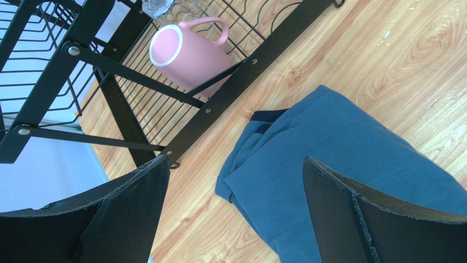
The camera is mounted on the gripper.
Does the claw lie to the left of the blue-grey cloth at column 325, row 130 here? Yep.
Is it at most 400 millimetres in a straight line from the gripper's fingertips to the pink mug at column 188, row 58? Yep.
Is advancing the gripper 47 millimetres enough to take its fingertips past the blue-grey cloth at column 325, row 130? Nope.
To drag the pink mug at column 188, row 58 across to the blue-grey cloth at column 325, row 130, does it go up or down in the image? down
